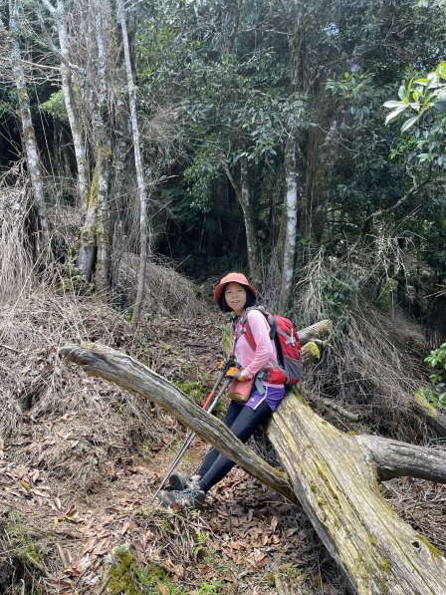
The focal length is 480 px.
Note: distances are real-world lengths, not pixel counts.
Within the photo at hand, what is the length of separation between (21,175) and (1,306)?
2076 mm

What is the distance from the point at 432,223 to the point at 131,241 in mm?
5600

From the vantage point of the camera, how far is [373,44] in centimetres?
723

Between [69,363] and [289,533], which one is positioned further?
[69,363]

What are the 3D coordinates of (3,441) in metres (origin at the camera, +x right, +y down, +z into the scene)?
(-2.03, 1.33, 4.48)

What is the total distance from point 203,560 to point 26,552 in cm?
128

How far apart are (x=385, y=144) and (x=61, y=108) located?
6004mm

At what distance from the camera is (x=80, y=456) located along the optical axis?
4.43 metres

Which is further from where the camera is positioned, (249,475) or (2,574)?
(249,475)

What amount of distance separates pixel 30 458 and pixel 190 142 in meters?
6.36

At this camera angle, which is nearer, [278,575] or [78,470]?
[278,575]

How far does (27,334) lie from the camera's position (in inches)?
215

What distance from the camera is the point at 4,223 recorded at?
6296mm

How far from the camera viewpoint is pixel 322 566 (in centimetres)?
371

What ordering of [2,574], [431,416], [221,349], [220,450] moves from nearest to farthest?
[2,574] < [220,450] < [431,416] < [221,349]

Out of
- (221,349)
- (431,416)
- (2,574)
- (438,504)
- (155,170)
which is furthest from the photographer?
(155,170)

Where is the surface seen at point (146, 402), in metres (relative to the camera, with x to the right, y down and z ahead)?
(-0.86, 1.18, 5.47)

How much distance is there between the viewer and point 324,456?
12.2 ft

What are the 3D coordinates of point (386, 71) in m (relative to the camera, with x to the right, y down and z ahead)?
(2.65, -3.65, 7.82)

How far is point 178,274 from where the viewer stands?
9.47 metres

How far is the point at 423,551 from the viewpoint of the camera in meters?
2.89

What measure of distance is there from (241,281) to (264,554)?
89.0 inches

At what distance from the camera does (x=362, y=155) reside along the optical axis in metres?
7.60
